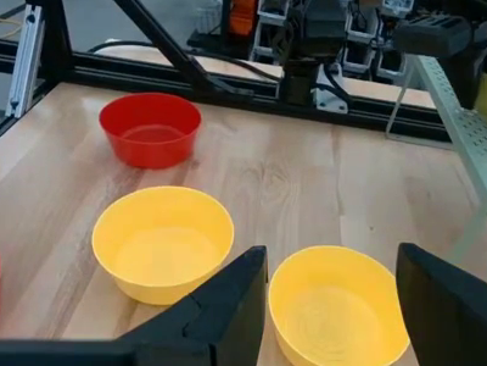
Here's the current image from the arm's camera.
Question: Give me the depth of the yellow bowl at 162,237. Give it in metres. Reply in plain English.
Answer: The yellow bowl at 162,237 sits 0.393 metres from the camera.

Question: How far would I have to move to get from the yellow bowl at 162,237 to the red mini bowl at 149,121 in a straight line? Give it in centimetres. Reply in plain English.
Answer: Going straight from the yellow bowl at 162,237 to the red mini bowl at 149,121 covers 20.1 centimetres.

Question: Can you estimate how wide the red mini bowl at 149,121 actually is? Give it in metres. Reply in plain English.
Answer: To fit around the red mini bowl at 149,121, the fingers should spread 0.111 metres.

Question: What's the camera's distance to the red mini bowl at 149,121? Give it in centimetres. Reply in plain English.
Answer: From the lens, the red mini bowl at 149,121 is about 52.5 centimetres away.

